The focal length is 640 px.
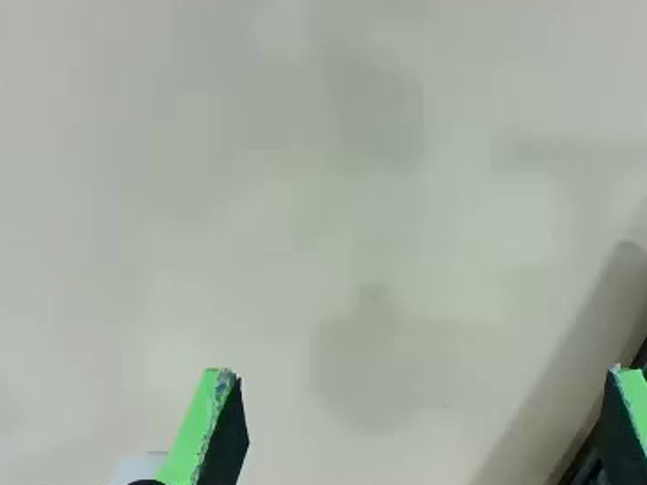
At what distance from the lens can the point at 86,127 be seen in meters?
0.250

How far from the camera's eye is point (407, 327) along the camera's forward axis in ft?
0.816

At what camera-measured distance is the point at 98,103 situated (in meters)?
0.251

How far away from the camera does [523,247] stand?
0.252 meters

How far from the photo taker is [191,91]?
0.830 feet

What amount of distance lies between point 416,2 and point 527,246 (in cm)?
11.4

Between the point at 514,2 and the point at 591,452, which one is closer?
the point at 591,452

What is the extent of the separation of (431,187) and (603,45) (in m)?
0.107

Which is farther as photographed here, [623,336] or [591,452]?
[623,336]

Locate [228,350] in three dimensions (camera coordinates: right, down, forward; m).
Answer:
(-0.038, 0.042, 0.246)

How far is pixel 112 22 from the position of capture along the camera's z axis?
0.833 ft

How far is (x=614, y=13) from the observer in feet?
0.860

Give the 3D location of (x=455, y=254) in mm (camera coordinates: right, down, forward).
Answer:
(53, 5, 252)

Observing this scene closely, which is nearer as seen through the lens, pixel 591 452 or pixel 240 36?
pixel 591 452

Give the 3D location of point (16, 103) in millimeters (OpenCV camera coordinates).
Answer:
(-134, -57, 250)

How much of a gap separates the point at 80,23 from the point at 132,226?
0.302 ft

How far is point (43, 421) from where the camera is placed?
0.241 metres

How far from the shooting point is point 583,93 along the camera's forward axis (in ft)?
0.848

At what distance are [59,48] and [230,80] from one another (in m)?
0.079

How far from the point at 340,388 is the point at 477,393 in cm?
5.5

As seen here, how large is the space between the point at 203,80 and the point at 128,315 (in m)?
0.099
